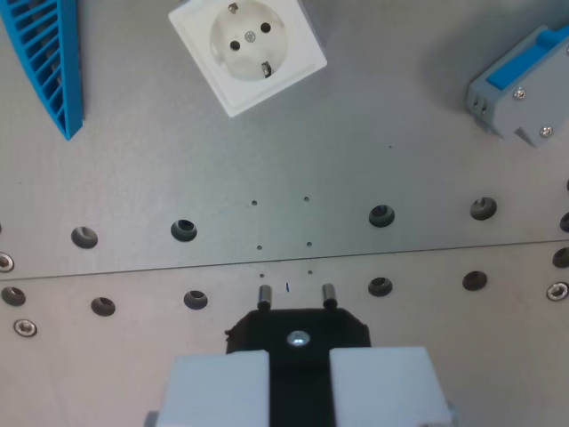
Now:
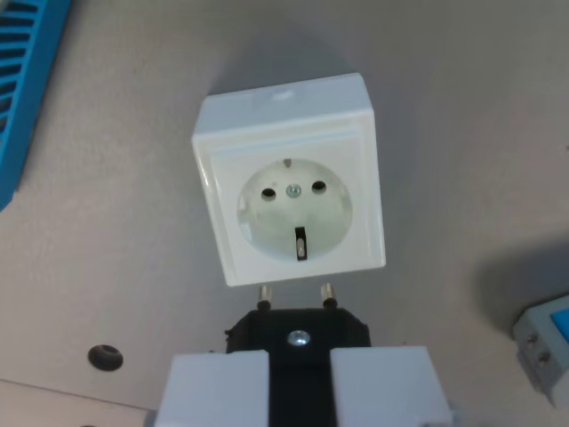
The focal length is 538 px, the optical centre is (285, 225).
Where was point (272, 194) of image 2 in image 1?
[238, 45]
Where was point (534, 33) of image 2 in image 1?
out of view
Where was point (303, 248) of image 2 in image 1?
[267, 70]
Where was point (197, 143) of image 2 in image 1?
[172, 17]
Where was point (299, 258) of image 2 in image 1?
[266, 76]
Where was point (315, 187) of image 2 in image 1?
[263, 29]
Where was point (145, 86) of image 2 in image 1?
[138, 12]
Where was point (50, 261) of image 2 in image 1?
[122, 166]
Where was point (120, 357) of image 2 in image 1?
[193, 227]
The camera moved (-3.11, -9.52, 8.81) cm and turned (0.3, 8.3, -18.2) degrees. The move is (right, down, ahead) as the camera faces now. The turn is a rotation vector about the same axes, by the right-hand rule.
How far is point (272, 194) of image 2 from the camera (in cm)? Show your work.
Same point in image 1: (238, 45)
Lens distortion: small
With the camera's turn undone = (238, 45) rotated by (-0.3, -8.3, 18.2) degrees = (219, 27)
Disparity in y = 27 - 194 = -167 px
Pixels from centre = 27 - 225 = -198 px
Depth = (focal length * move down - pixels from centre * move ahead) / disparity = (538 * (-9.52) - (-198) * 8.81) / (-167) = (-5121.76 - (-1744.38)) / (-167) = -3377.38 / (-167) = 20.2 cm
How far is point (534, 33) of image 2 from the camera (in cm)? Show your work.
Same point in image 1: out of view, so can't triangulate
Depth ≈ 21.0 cm
